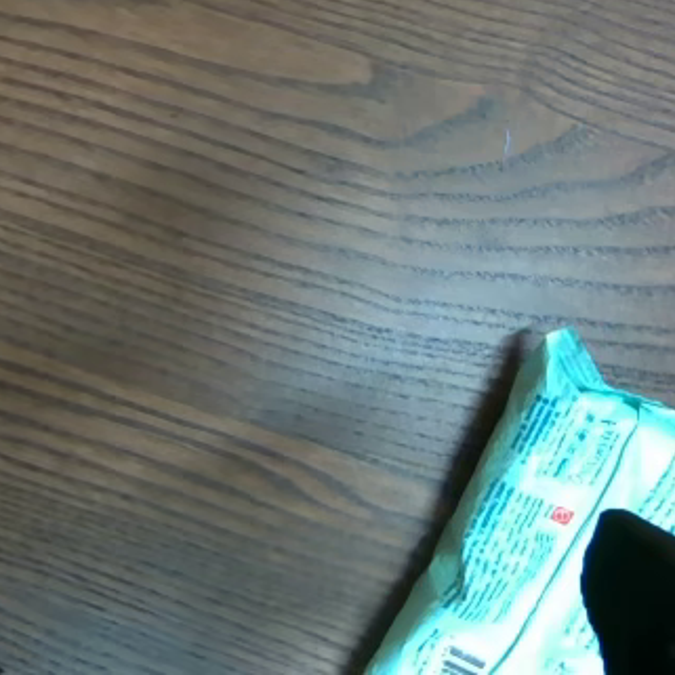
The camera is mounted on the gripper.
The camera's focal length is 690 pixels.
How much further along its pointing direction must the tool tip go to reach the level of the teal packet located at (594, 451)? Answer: ~74 mm.
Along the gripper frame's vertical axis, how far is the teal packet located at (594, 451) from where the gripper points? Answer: Down 44 mm.
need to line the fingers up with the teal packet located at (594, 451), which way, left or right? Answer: Right.
